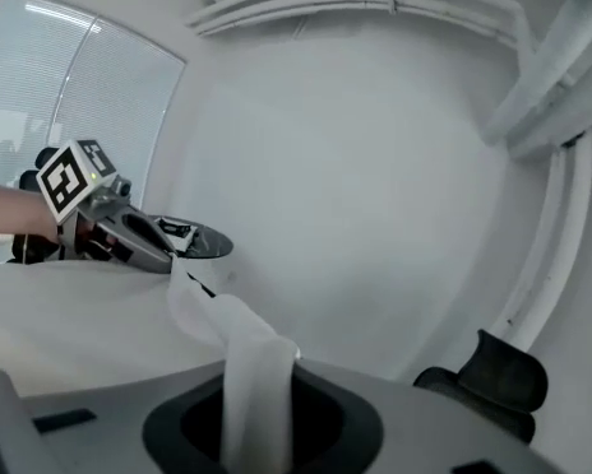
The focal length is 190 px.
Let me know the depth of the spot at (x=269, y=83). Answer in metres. Maybe 1.528 m.
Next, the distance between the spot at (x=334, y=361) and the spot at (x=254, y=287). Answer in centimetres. That's roughly 88.3 cm.
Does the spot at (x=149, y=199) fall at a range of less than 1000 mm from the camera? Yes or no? no
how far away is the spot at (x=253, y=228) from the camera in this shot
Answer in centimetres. I'd say 157.0 cm.
